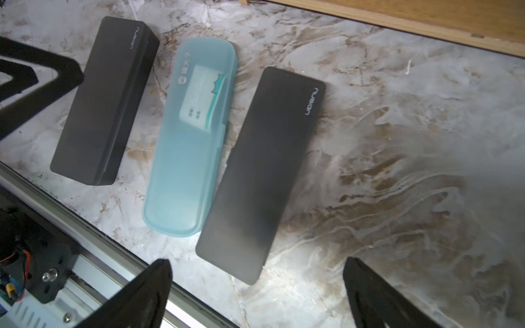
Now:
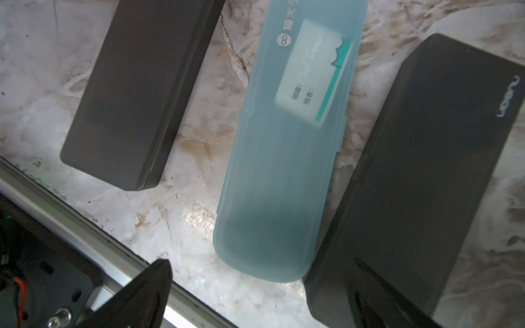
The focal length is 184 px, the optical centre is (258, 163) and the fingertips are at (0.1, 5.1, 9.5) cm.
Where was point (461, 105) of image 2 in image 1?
[283, 109]
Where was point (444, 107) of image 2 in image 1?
[273, 112]
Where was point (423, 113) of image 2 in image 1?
[261, 117]
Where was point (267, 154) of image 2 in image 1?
[175, 153]
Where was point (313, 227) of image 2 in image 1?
[201, 197]
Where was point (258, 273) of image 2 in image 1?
[171, 232]
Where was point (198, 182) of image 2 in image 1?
[139, 178]
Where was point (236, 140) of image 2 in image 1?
[156, 147]
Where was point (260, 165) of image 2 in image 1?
[171, 161]
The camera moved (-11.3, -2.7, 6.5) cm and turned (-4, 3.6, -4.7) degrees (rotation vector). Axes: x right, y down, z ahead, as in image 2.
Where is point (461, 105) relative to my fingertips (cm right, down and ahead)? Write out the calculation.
Same point in image 1: (283, 109)
Lens distortion: small
With the camera's turn undone = (283, 109) rotated by (4, -3.6, 4.7) degrees = (277, 97)
Shift in x = 277 - 461 = -184 px
Pixels from centre = 277 - 258 = 19 px
Depth = (focal length · move right - pixels from centre · move ahead) / shift = (184 · (-11.3) - 19 · 6.5) / (-184) = (-2079.2 - 123.5) / (-184) = -2202.7 / (-184) = 12.0 cm
Right of the camera ≈ 13.3 cm
Down from the camera ≈ -3.5 cm
Offset = (right, down, depth) - fingertips = (13.3, -3.5, 12.0) - (0.1, 5.1, 9.5) = (13.2, -8.6, 2.5) cm
Is that point where the fingertips would close? no
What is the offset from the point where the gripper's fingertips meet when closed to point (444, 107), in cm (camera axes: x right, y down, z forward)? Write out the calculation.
Same point in image 1: (273, 112)
Lens distortion: small
With the camera's turn undone = (273, 112) rotated by (4, -3.6, 4.7) degrees = (266, 99)
Shift in x = 266 - 444 = -178 px
Pixels from centre = 266 - 258 = 8 px
Depth = (focal length · move right - pixels from centre · move ahead) / shift = (184 · (-11.3) - 8 · 6.5) / (-178) = (-2079.2 - 52) / (-178) = -2131.2 / (-178) = 12.0 cm
Right of the camera ≈ 12.2 cm
Down from the camera ≈ -3.4 cm
Offset = (right, down, depth) - fingertips = (12.2, -3.4, 12.0) - (0.1, 5.1, 9.5) = (12.1, -8.5, 2.5) cm
Is that point where the fingertips would close? no
